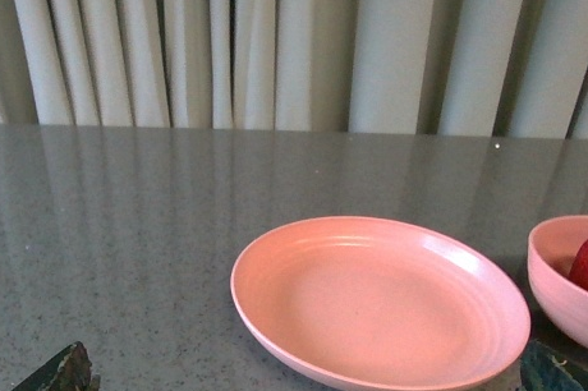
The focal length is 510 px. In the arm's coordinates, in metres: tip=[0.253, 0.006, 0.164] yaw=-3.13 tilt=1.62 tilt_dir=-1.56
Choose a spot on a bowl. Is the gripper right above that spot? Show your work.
Bowl: pixel (570, 304)
Going straight down, the gripper lands: below the image
Offset right in the image: about 0.185 m
Offset up in the image: about 0.167 m
Image right, in the arm's axes = (cos(yaw), sin(yaw)) = (cos(-3.13), sin(-3.13)) = (-1.000, -0.012)
Image up, in the arm's axes = (-sin(yaw), cos(yaw)) = (0.012, -1.000)
Move = offset right * image right + offset up * image up = 0.185 * (-1.000, -0.012) + 0.167 * (0.012, -1.000) = (-0.183, -0.169) m
New position = tip + move = (0.253, 0.006) + (-0.183, -0.169) = (0.070, -0.163) m
Length of the move = sqrt((-0.183)^2 + (-0.169)^2) = 0.249 m
Lined up (within 0.02 m)? 0.249 >= 0.02, so no
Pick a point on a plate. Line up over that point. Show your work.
Plate: pixel (379, 304)
Going straight down, the gripper lands: below the image
Offset right in the image: about 0.090 m
Offset up in the image: about 0.222 m
Image right, in the arm's axes = (cos(yaw), sin(yaw)) = (cos(-3.13), sin(-3.13)) = (-1.000, -0.012)
Image up, in the arm's axes = (-sin(yaw), cos(yaw)) = (0.012, -1.000)
Move = offset right * image right + offset up * image up = 0.090 * (-1.000, -0.012) + 0.222 * (0.012, -1.000) = (-0.087, -0.223) m
New position = tip + move = (0.253, 0.006) + (-0.087, -0.223) = (0.166, -0.217) m
Length of the move = sqrt((-0.087)^2 + (-0.223)^2) = 0.239 m
Lined up to begin with (within 0.02 m)? 0.239 >= 0.02, so no
